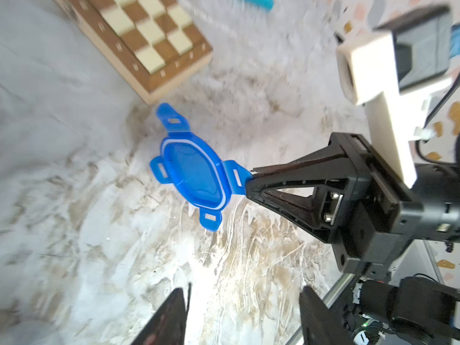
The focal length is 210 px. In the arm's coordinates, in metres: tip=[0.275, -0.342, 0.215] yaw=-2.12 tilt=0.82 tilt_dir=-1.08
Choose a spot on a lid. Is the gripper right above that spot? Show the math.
Lid: pixel (193, 176)
Spot straight below the gripper: (169, 253)
Gap right in the picture ≈ 0.000 m
Gap up in the picture ≈ 0.074 m
Picture right, in the arm's axes = (cos(yaw), sin(yaw)) = (cos(-2.12), sin(-2.12)) = (-0.522, -0.853)
Picture up, in the arm's axes = (-sin(yaw), cos(yaw)) = (0.853, -0.522)
Move = gap right * picture right + gap up * picture up = 0.000 * (-0.522, -0.853) + 0.074 * (0.853, -0.522) = (0.063, -0.039) m
Target = tip + move = (0.275, -0.342) + (0.063, -0.039) = (0.338, -0.381) m
Distance to move = sqrt(0.063^2 + (-0.039)^2) = 0.074 m
Lined up (within 0.02 m)? 0.074 >= 0.02, so no
